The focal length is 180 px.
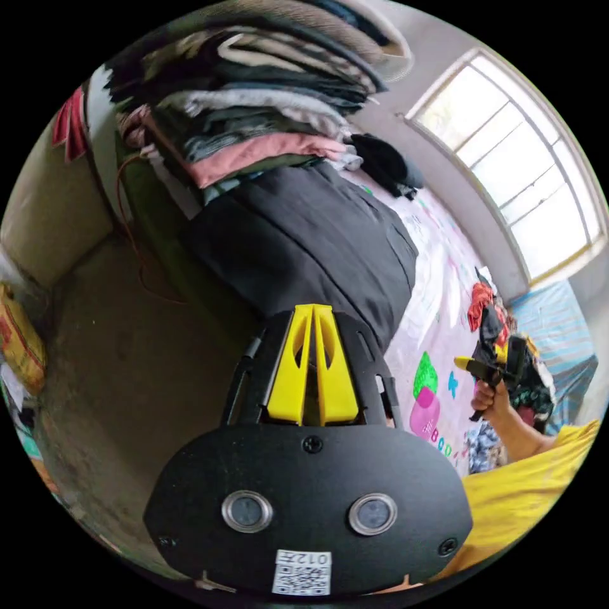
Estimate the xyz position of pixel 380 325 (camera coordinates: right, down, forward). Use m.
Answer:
(0.182, 0.037, 0.410)

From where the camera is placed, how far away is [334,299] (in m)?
0.350

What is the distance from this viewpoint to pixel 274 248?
32.0 cm

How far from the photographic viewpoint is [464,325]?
0.769 metres

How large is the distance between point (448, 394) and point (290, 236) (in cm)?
79.1

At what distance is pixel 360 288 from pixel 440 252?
3.305 feet

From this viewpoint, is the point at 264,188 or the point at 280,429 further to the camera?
the point at 264,188

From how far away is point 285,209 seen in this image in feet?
1.142

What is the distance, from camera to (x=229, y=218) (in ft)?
1.031

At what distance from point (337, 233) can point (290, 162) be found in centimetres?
31.9

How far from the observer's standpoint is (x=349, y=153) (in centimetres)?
77.9

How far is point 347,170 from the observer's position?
841 mm

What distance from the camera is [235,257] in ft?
1.012

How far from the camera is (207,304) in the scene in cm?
33.8

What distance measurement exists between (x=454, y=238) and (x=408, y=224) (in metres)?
0.968

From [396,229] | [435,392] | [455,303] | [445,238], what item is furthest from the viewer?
[445,238]

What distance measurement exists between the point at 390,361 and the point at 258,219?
1.625 ft

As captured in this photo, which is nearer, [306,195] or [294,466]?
[294,466]

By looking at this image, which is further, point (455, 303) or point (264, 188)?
point (455, 303)

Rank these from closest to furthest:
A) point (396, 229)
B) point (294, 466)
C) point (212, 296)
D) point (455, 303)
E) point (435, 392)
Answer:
point (294, 466) < point (212, 296) < point (435, 392) < point (396, 229) < point (455, 303)

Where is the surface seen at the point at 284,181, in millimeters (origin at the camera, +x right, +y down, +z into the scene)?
(-52, -313, 370)

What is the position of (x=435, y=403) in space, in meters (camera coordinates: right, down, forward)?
(0.460, 0.333, 0.479)

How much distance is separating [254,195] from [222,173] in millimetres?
93
